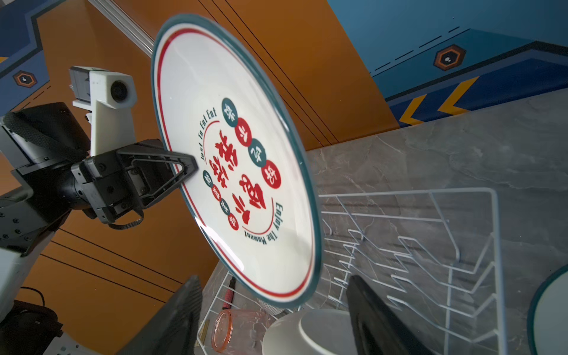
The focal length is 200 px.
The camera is 365 millimetres above the table.
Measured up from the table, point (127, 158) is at 393 millimetres.
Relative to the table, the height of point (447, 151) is 0 millimetres.
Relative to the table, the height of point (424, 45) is 150 millimetres.
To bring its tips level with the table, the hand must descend 296 millimetres.
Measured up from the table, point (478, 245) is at 0 millimetres.
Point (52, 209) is 426 millimetres above the table.
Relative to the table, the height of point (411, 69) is 117 millimetres.
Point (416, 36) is 173 millimetres above the table.
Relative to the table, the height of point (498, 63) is 63 millimetres.
